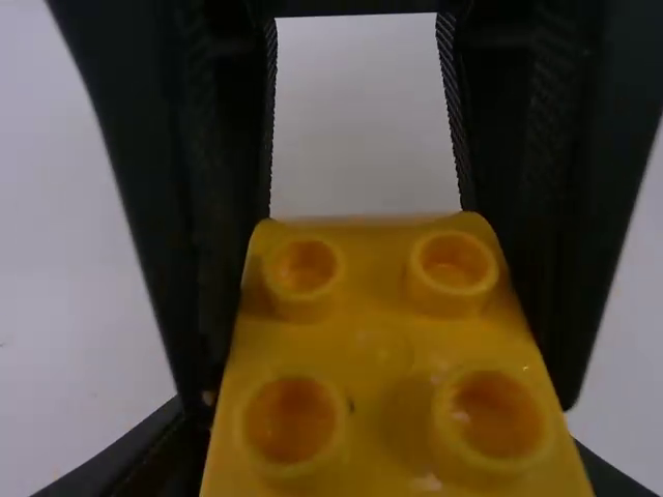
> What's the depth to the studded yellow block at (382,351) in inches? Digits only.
2.2
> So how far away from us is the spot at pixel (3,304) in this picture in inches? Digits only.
5.0
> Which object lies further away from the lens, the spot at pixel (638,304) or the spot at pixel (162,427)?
spot at pixel (638,304)
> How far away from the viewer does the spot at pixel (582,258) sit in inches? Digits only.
1.7
